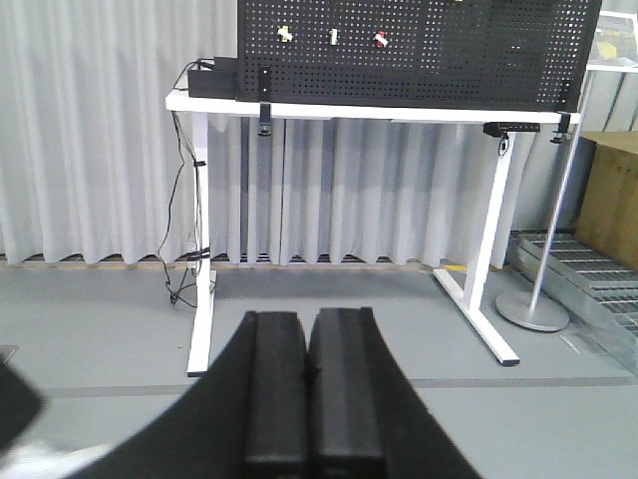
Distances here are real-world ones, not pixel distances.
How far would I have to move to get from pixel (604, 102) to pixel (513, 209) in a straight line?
0.68 m
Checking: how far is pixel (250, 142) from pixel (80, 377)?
1.06 m
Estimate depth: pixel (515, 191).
2.24 m
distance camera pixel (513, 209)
2.26 m
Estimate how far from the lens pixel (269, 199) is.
2.14 m
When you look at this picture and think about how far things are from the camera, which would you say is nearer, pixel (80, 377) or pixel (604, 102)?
pixel (80, 377)
